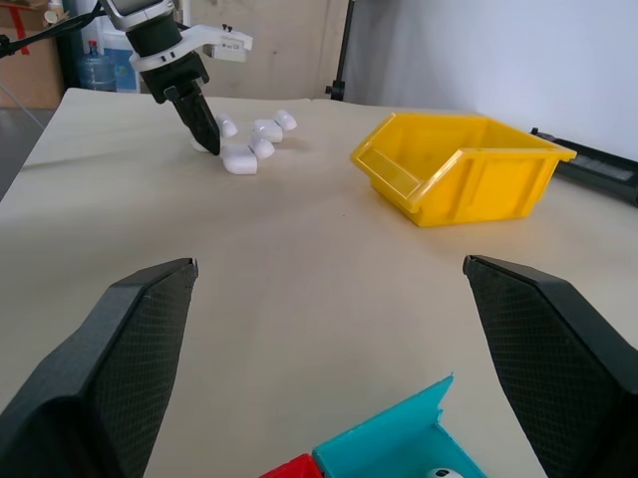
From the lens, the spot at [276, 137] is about 52.3 centimeters away.
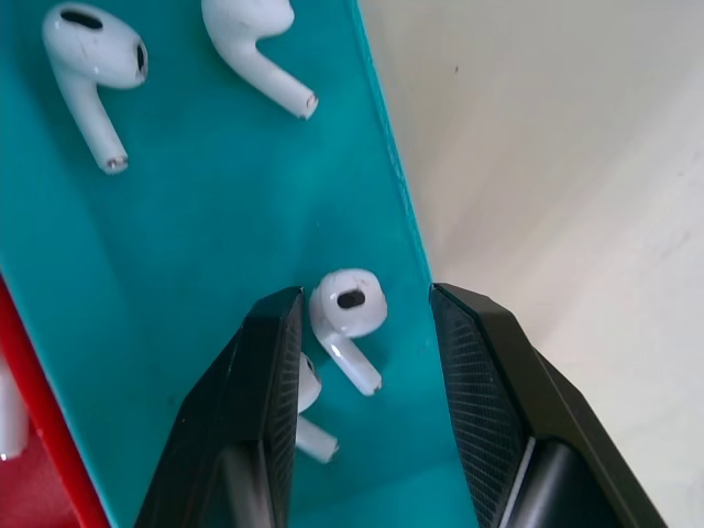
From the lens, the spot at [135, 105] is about 10.2 centimeters away.
